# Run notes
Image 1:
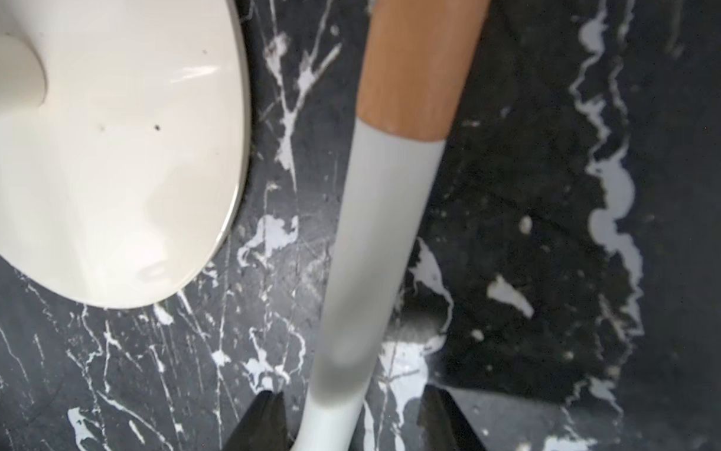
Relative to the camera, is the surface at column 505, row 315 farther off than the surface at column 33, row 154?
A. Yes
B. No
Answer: B
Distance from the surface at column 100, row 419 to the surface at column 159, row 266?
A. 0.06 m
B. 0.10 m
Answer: B
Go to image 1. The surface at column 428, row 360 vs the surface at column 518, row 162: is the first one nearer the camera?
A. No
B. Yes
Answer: A
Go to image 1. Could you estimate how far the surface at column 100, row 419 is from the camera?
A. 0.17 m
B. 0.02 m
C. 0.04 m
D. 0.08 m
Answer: A
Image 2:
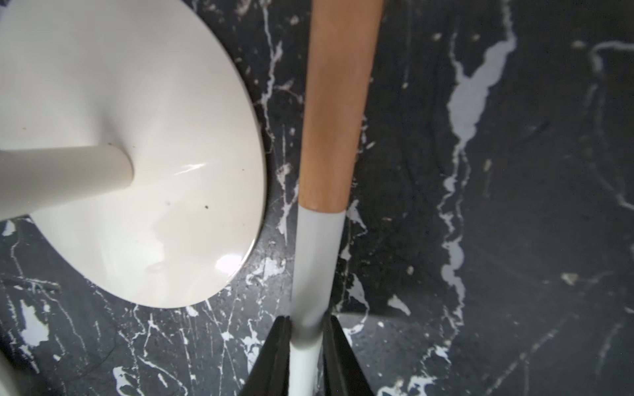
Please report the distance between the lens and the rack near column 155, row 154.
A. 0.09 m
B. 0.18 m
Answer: A
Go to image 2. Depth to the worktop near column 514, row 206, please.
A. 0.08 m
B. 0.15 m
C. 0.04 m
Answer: A
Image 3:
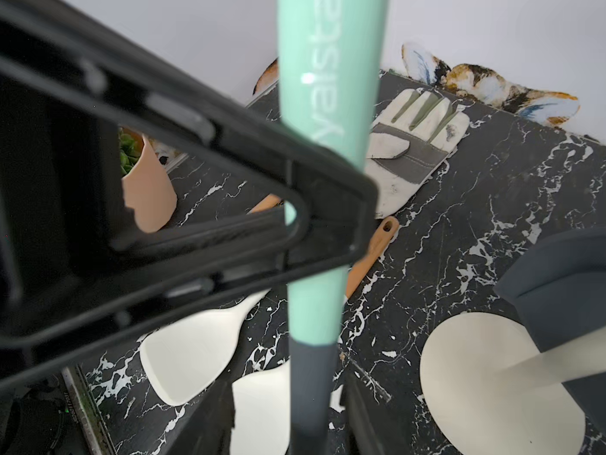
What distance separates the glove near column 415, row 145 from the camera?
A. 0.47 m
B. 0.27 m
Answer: A
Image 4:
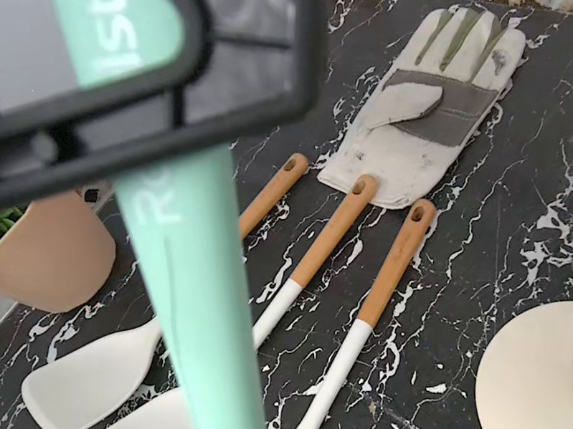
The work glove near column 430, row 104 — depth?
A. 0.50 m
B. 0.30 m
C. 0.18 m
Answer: A
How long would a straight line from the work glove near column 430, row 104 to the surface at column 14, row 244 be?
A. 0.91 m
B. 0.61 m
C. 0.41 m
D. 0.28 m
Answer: C
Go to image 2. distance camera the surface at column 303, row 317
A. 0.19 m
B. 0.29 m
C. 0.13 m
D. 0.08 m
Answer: D
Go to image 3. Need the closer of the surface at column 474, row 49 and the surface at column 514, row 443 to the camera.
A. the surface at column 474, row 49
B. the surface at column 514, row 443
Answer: B
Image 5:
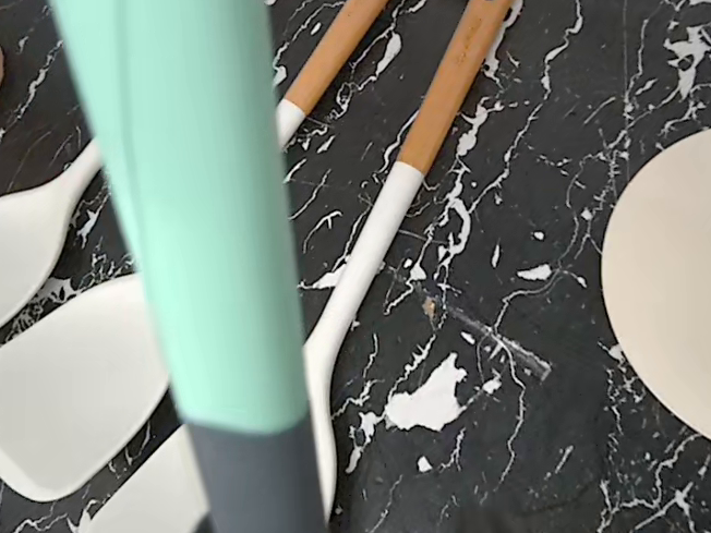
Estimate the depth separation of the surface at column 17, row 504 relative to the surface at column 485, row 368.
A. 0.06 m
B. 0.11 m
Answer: A
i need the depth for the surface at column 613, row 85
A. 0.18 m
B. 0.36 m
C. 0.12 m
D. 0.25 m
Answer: B
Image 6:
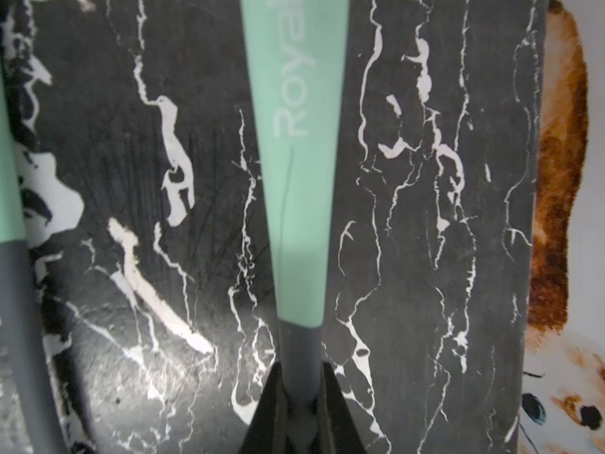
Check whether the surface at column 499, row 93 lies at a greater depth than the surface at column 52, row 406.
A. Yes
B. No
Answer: A
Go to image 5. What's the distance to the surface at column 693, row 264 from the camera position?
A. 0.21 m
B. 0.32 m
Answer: B
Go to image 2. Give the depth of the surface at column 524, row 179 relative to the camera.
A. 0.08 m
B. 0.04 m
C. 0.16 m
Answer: A
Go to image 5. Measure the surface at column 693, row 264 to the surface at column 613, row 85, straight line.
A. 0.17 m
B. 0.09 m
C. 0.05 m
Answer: B
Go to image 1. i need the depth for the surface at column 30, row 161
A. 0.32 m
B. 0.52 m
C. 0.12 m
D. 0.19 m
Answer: C
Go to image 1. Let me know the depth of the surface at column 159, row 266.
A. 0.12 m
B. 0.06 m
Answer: A
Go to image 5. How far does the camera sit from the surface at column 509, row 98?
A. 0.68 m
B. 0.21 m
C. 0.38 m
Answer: C
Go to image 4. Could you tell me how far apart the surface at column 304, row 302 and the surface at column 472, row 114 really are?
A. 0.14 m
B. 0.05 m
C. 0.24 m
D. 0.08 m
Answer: C
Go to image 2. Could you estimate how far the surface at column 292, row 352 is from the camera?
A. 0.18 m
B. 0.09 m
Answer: B
